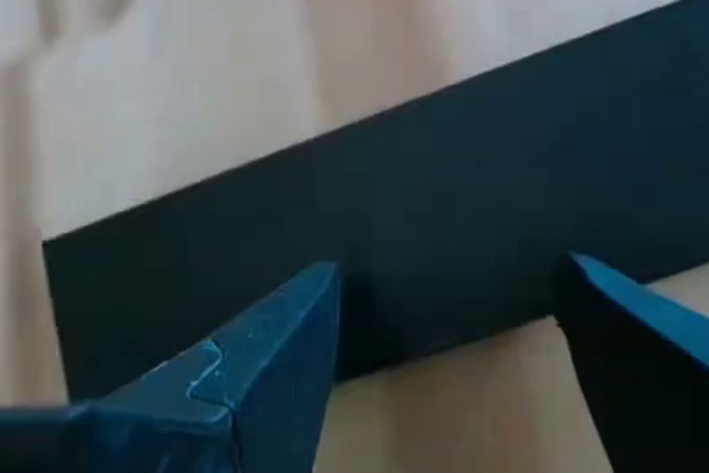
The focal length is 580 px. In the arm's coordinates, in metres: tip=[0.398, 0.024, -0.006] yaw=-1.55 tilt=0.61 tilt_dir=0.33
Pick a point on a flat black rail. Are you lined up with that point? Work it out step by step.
Flat black rail: pixel (547, 172)
Going straight down, the gripper lands at: (463, 291)
Offset right in the image ~ 0.017 m
Offset up in the image ~ 0.024 m
Image right, in the arm's axes = (cos(yaw), sin(yaw)) = (cos(-1.55), sin(-1.55)) = (0.021, -1.000)
Image up, in the arm's axes = (-sin(yaw), cos(yaw)) = (1.000, 0.021)
Move = offset right * image right + offset up * image up = 0.017 * (0.021, -1.000) + 0.024 * (1.000, 0.021) = (0.024, -0.016) m
New position = tip + move = (0.398, 0.024) + (0.024, -0.016) = (0.422, 0.008) m
Length of the move = sqrt(0.024**2 + (-0.016)**2) = 0.029 m
Lined up (within 0.02 m)? 0.029 >= 0.02, so no
